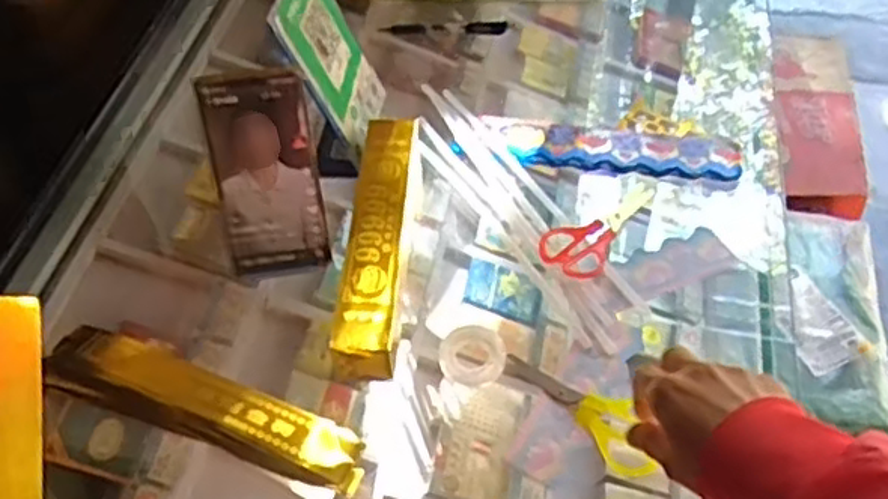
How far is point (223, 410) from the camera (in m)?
0.599
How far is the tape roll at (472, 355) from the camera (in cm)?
64.0
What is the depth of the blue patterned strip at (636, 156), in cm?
77.1
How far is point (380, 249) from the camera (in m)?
0.667
